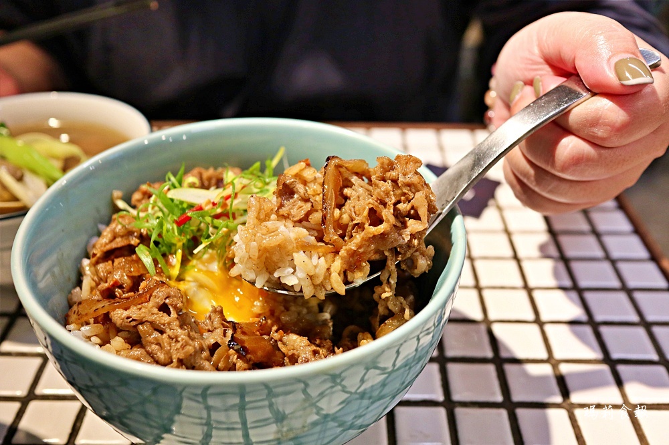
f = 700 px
The scene depth at the bowl rim @ (252,375) is 20.0 cm.
The estimated depth of the metal spoon from the camera is 26.8 cm.
A straight line from the spot at pixel (480,335) to the metal spoon @ (501,147) would be 8.9 cm long.
As far as I can tell, the spot at pixel (3,381) is 28.6 cm from the camera.
Straight-line distance, the bowl rim @ (252,375) to the spot at pixel (634,367): 18.0 cm.
The spot at pixel (480,335) has a depth from the camera of 30.8 cm.
The camera sees the spot at pixel (114,183) at a depth of 29.4 cm.
